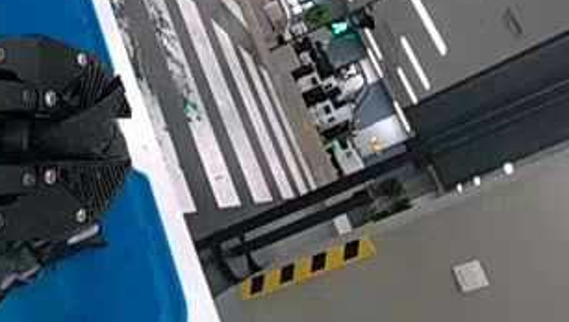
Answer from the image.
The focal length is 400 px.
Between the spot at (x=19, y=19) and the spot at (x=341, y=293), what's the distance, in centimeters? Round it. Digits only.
210
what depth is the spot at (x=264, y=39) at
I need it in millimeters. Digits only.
7090
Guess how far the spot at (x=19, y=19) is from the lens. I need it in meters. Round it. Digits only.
0.30
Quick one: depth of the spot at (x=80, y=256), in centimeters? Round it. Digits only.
27
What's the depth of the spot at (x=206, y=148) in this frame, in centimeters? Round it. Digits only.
272
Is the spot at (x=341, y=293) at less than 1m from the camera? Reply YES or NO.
NO
